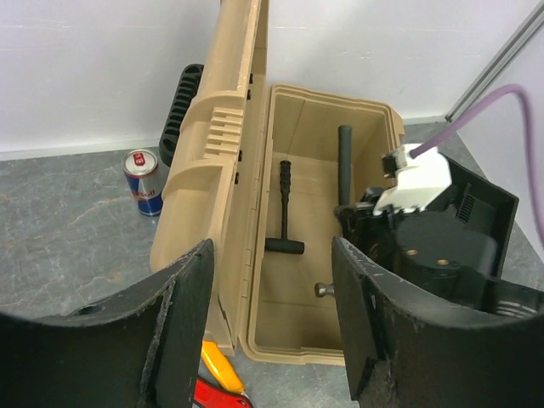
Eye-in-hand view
[INFO] the can offset from the gripper tips along pointing direction: 29 centimetres.
[INFO] the can side relative to gripper (left/right): Left.
[INFO] the orange-yellow tool handle lateral side relative to the gripper: Left.
[INFO] remaining stroke from the fingertips to the orange-yellow tool handle: 6 centimetres.
